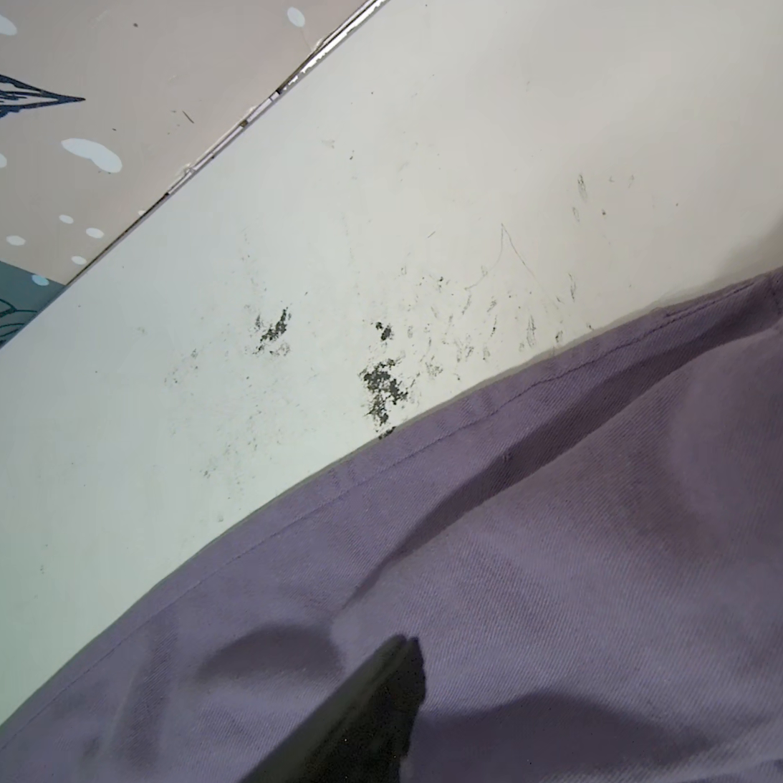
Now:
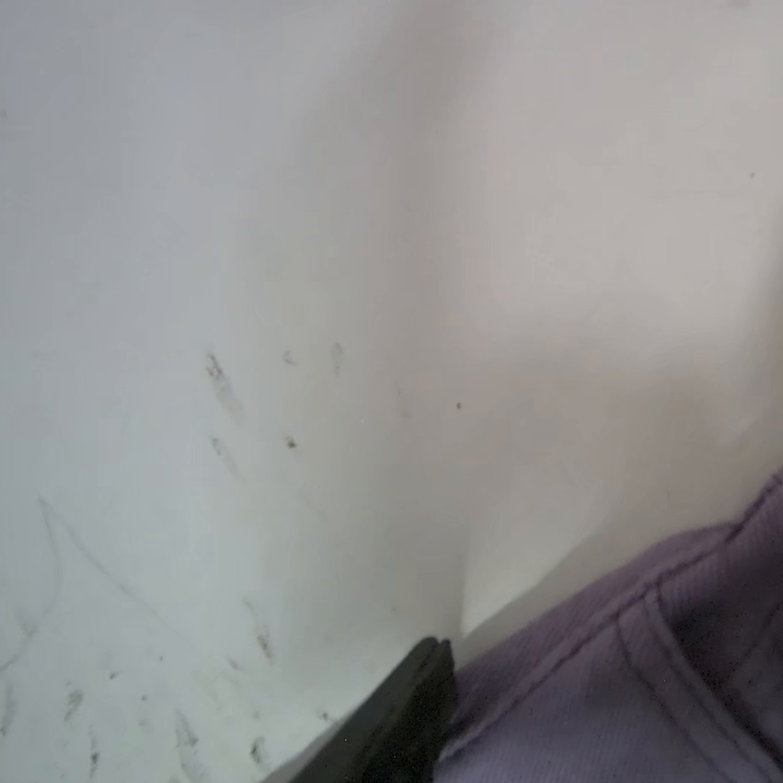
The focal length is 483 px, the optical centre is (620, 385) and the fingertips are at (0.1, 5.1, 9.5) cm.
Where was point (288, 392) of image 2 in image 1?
[608, 192]
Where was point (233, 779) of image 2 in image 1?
[545, 347]
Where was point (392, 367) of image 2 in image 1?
[652, 187]
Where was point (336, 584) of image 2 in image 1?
[608, 273]
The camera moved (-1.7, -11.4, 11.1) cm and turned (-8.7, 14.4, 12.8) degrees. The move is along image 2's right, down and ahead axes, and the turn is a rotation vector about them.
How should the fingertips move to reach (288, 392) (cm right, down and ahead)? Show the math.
In image 1: (608, 192)
Lens distortion: small, but non-square pixels can throw off triangulation
Estimated depth ≈ 10.1 cm
Right of the camera = (x − centre x) × depth ÷ focal length = (288 − 620) × 10.1 ÷ 483 = -6.9 cm
Down from the camera = (y − centre y) × depth ÷ focal length = (392 − 385) × 10.1 ÷ 483 = 0.1 cm
From the fingertips = (right, down, depth) − fingertips = (-6.9, 0.1, 10.1) − (0.1, 5.1, 9.5) = (-7.0, -5.0, 0.6) cm
Between the fingers? no
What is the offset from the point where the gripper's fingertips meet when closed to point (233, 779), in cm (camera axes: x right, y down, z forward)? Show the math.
In image 1: (545, 347)
Lens distortion: small
With the camera's turn undone = (545, 347) rotated by (8.7, -14.4, -12.8) degrees = (394, 300)
Shift in y = 300 − 779 = -479 px
Pixels from centre = 300 − 385 = -85 px
Depth = (focal length × move down − pixels from centre × move ahead) ÷ shift = (483 × (-11.4) − (-85) × 11.1) ÷ (-479) = (-5506.2 − (-943.5)) ÷ (-479) = -4562.7 ÷ (-479) = 9.5 cm
Right of the camera ≈ -7.7 cm
Down from the camera ≈ 7.3 cm
From the fingertips = (right, down, depth) − fingertips = (-7.7, 7.3, 9.5) − (0.1, 5.1, 9.5) = (-7.8, 2.2, 0.0) cm
Between the fingers? no
